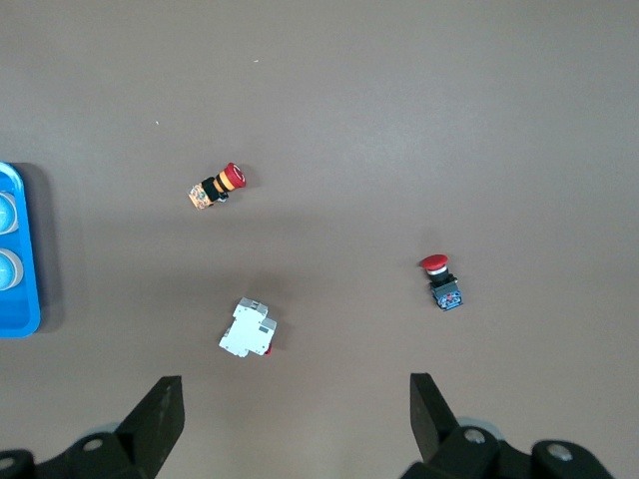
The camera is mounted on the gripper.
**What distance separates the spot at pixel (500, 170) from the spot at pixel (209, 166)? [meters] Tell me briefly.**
It comes to 0.421m.

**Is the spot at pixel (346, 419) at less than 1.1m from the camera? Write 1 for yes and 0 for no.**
1

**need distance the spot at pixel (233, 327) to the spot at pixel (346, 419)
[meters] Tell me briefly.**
They're about 0.243m apart.

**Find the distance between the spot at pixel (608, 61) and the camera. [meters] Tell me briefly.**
Looks like 0.526m.

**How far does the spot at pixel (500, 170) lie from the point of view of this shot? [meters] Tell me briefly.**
About 0.553m.

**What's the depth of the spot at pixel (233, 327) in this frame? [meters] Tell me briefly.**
Roughly 0.566m from the viewpoint.

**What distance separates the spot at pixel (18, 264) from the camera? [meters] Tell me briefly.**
I'd estimate 0.576m.

